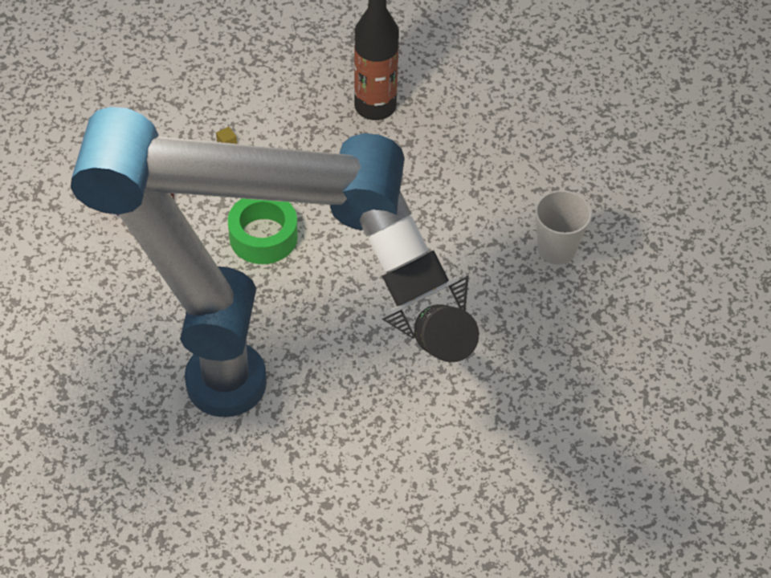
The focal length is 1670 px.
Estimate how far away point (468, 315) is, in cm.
228.0
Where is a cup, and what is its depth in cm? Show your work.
Pixel: (560, 225)
Opposite edges: (563, 190), (563, 263)
Size in the image = 263 - 190 = 73 px
Real size: about 12.1 cm
Distance from the camera = focal length * real size / size in the image = 1670 * 12.1 / 73 = 276.8 cm
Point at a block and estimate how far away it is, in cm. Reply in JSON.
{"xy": [226, 136], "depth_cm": 289.5}
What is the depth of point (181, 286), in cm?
235.9
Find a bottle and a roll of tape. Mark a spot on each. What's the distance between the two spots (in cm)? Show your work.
Bottle: at (446, 332), depth: about 227.8 cm
Roll of tape: at (267, 245), depth: about 273.0 cm
Gap across the image: about 30.8 cm
Depth gap = 273.0 - 227.8 = 45.2 cm
Distance = sqrt(gap across the image^2 + depth gap^2) = sqrt(30.8^2 + 45.2^2) = 54.7 cm
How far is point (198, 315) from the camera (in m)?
2.415
